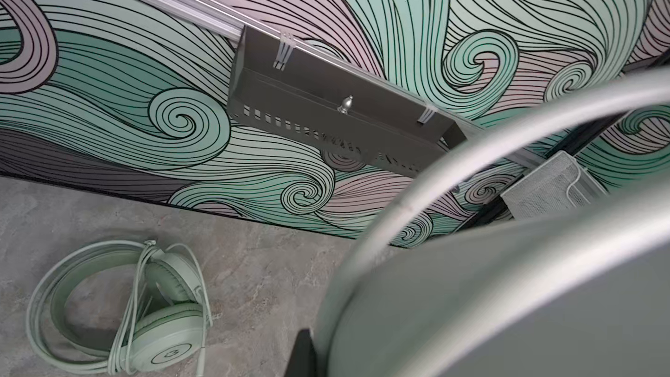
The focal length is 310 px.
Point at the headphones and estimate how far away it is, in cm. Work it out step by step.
Position in the image: (166, 319)
Opposite edges: (118, 371), (120, 240)
Size in the image = sqrt((120 - 118)^2 + (371 - 240)^2) = 131 px
Physical size: about 18.3 cm
Distance = focal length * physical size / size in the image = 310 * 18.3 / 131 = 43.3 cm
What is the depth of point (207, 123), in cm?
56.6
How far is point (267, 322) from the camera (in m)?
0.576
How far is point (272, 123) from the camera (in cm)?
38.2
